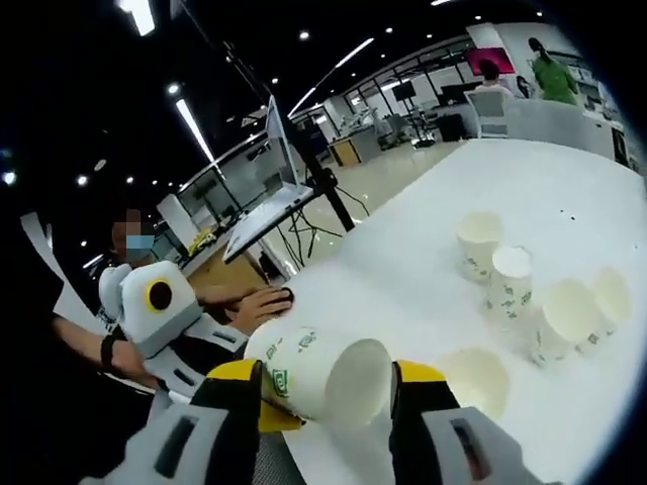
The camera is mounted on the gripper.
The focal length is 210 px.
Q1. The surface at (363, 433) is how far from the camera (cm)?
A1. 17.9 cm

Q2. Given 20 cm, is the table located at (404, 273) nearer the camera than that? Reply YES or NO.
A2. NO

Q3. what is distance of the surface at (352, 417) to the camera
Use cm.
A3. 9.6 cm

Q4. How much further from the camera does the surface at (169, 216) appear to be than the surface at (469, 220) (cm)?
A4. 397.1 cm

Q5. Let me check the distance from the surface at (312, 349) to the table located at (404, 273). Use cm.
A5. 29.1 cm

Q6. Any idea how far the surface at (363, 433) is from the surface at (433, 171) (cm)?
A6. 76.7 cm

